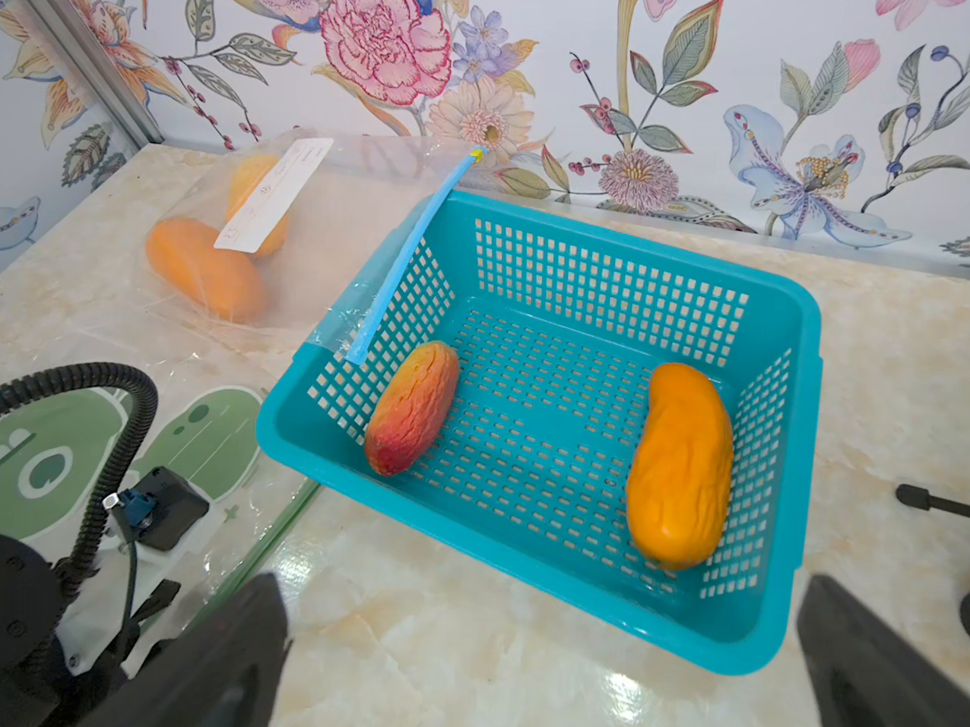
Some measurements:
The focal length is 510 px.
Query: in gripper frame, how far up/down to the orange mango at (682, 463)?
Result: 6.2 inches down.
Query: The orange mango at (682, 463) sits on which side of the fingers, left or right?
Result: Right.
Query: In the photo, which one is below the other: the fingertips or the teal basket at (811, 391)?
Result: The fingertips.
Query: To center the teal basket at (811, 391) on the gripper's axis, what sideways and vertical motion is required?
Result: 6.9 inches right; 4.1 inches down.
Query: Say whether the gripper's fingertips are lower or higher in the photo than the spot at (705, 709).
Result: Higher.
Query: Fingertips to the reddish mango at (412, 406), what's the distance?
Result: 13.1 inches.
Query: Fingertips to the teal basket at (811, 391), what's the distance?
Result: 12.0 inches.
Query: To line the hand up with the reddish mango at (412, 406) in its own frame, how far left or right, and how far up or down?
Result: 4.4 inches left; 6.0 inches down.
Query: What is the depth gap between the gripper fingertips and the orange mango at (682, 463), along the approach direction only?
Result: 8.6 inches.
